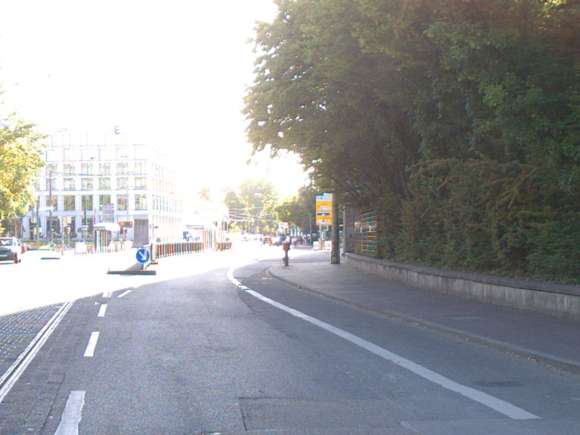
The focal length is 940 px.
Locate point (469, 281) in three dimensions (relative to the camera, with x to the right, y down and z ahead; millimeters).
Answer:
(4274, 1457, 23048)

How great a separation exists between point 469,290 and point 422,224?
8815mm

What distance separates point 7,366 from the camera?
11328mm

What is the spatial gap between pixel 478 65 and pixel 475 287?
7.15 m

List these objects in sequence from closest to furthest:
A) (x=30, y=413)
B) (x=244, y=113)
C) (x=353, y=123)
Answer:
1. (x=30, y=413)
2. (x=244, y=113)
3. (x=353, y=123)

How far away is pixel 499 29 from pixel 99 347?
9.61 metres

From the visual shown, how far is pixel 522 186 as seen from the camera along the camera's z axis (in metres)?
20.7

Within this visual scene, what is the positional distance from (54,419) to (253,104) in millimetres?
25899

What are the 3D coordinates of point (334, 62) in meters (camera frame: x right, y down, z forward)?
(1.23, -4.12, 26.61)

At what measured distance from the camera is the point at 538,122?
16523mm

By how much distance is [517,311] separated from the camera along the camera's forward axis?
18.5 m

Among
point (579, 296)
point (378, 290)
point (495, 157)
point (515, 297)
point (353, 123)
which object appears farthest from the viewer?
point (353, 123)

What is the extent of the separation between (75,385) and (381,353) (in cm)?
474

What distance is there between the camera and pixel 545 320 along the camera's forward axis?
54.6 feet

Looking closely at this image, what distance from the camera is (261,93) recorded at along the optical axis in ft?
110

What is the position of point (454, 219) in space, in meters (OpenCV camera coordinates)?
(4.45, 0.05, 26.07)

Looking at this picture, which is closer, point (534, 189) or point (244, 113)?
point (534, 189)

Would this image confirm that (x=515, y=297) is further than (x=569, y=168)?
Yes

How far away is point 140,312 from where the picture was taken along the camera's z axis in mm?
19337

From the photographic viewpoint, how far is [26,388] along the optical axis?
9.74m

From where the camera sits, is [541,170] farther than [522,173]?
No

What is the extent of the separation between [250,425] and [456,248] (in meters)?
19.1

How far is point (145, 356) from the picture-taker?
12.4 metres
